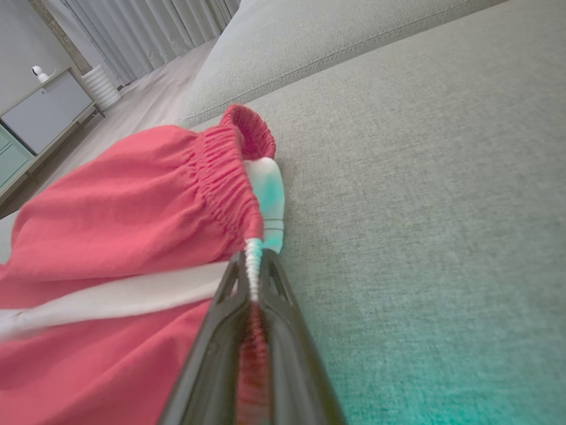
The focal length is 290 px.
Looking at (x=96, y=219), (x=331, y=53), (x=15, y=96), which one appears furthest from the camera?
(x=15, y=96)

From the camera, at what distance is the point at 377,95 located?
0.679 feet

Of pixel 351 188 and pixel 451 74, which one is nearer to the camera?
pixel 351 188

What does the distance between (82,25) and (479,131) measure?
14.013ft

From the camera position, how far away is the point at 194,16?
3.070 metres

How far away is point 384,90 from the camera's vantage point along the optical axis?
0.209 metres

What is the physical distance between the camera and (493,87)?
6.68 inches

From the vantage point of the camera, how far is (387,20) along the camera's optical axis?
43.4 centimetres

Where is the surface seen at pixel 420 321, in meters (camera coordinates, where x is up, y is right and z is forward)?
(-0.036, 0.045, 0.097)

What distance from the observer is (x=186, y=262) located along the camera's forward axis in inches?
4.40

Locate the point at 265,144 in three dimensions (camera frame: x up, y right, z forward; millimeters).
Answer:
(39, -10, 172)

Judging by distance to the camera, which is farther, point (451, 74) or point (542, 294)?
point (451, 74)

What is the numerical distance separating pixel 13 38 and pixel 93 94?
28.85 inches

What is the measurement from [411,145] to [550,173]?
0.184 ft

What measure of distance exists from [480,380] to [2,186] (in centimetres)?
244.3

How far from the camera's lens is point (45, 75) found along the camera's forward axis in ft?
7.551

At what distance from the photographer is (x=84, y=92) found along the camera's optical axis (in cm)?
248.3

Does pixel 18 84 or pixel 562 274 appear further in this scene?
pixel 18 84

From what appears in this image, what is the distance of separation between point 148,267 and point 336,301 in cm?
7.4

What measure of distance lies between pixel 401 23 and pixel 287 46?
16.6cm

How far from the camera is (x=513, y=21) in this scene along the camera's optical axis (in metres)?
0.227

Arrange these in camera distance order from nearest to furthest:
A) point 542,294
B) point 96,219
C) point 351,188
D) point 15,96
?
point 542,294 < point 96,219 < point 351,188 < point 15,96

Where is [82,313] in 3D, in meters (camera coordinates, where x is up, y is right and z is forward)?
(-0.045, -0.090, 0.118)
